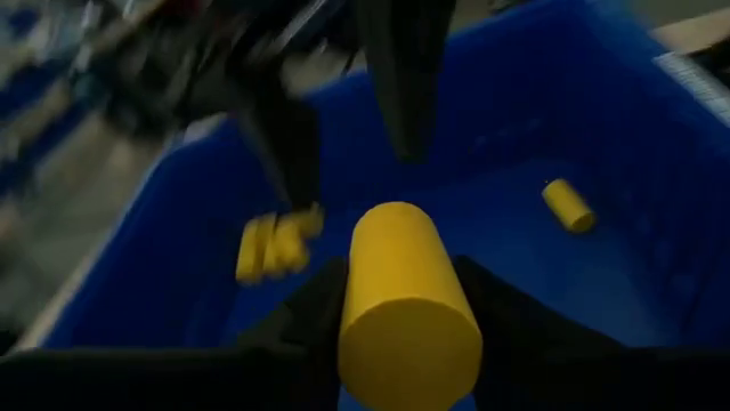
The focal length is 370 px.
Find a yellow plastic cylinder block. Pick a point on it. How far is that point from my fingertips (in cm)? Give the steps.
Where the fingertips would meet: pixel (401, 273), depth ≈ 11.0 cm
Yellow plastic cylinder block: pixel (408, 353), depth ≈ 7.1 cm
Forward = object depth − fingertip depth = 7.1 − 11.0 = -3.9 cm
Right of the fingertips ≈ -0.2 cm
Down from the fingertips ≈ 0.9 cm
Total distance = √(forward² + right² + down²) = √((-3.9)² + (-0.2)² + 0.9²) = 4.0 cm
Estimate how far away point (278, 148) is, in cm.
17.1
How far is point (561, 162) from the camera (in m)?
0.456
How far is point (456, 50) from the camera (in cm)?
40.1
